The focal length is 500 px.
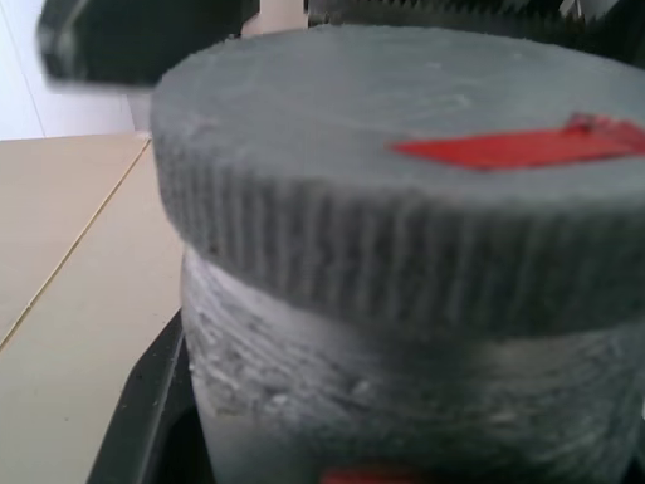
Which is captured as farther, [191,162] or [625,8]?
[625,8]

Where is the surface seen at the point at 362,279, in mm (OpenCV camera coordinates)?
(4, 4, 50)

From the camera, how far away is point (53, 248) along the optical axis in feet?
1.409

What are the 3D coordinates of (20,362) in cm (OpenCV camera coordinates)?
(-19.7, 7.9, 31.5)

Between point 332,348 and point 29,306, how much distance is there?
1.254 ft

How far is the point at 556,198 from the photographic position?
4.6 cm

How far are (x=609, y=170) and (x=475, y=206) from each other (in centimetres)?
1.5

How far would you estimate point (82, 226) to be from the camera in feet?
1.511

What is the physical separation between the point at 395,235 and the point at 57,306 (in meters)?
0.379

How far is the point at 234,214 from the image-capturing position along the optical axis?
5.1 cm

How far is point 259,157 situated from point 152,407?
0.121ft

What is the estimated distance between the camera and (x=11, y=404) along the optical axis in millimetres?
285

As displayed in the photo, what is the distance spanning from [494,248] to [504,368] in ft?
0.055

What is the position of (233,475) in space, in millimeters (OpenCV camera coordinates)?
(-11, 29, 62)

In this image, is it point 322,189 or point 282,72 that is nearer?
point 322,189

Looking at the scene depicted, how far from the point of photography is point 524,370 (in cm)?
5.6

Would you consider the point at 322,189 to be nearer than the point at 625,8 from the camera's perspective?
Yes

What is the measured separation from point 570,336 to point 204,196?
0.043m

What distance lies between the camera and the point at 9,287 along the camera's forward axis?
383 millimetres

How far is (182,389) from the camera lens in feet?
0.216

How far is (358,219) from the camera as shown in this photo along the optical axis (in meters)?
0.046
